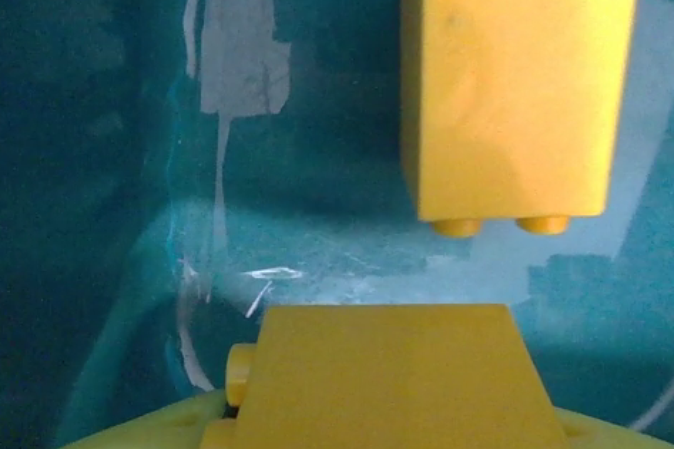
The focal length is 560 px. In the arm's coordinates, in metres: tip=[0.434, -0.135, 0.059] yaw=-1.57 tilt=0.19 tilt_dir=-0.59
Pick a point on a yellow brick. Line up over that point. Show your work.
Yellow brick: pixel (393, 381)
Spot straight below the gripper: (379, 426)
Offset right in the image ~ 0.000 m
Offset up in the image ~ 0.018 m
Image right, in the arm's axes = (cos(yaw), sin(yaw)) = (cos(-1.57), sin(-1.57)) = (0.001, -1.000)
Image up, in the arm's axes = (-sin(yaw), cos(yaw)) = (1.000, 0.001)
Move = offset right * image right + offset up * image up = 0.000 * (0.001, -1.000) + 0.018 * (1.000, 0.001) = (0.018, 0.000) m
Target = tip + move = (0.434, -0.135) + (0.018, 0.000) = (0.452, -0.135) m
Length of the move = sqrt(0.018**2 + 0.000**2) = 0.018 m
Lined up to begin with (within 0.02 m)? 0.018 < 0.02, so yes
